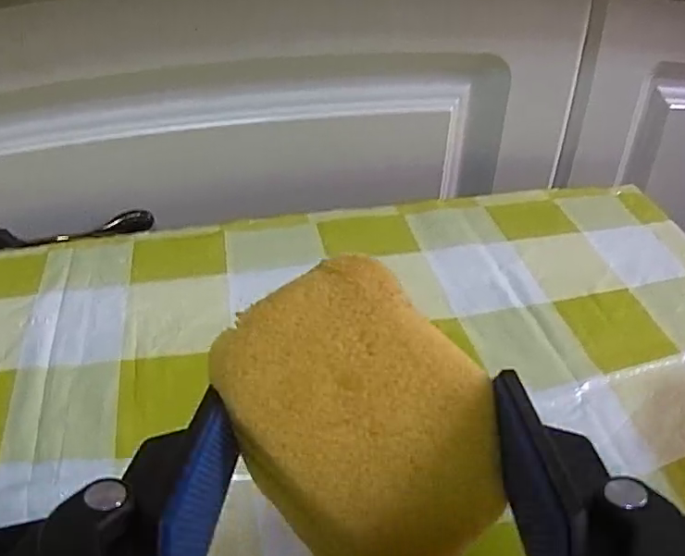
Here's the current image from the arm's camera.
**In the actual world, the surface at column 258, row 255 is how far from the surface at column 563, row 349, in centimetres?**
17.5 centimetres.

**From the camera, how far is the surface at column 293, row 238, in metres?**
0.340 metres.

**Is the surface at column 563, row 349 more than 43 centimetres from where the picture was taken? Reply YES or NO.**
NO.

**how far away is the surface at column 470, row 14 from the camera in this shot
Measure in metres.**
0.321 metres.

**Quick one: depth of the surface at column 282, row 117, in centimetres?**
34.2 centimetres.

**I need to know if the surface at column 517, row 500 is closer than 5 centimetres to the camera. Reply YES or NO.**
NO.

